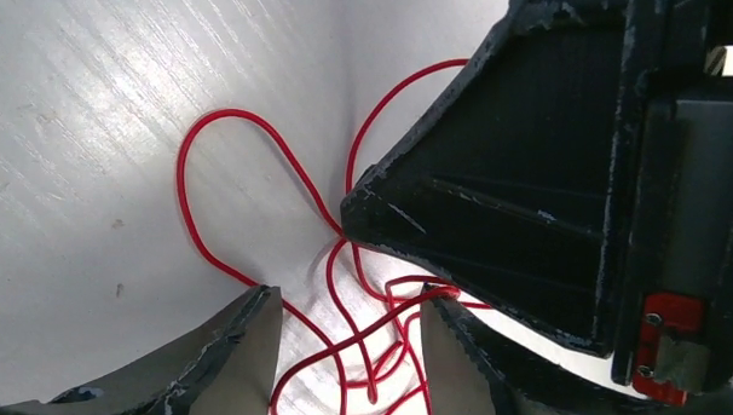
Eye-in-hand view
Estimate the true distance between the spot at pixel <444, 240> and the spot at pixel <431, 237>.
4 millimeters

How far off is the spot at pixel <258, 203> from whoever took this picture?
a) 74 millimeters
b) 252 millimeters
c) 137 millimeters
c

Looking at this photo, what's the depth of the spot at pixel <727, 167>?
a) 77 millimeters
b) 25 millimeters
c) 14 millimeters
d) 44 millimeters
a

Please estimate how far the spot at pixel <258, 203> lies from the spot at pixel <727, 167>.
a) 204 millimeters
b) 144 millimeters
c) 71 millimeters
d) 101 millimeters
d

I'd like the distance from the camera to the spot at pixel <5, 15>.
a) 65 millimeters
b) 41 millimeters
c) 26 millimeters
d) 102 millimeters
d

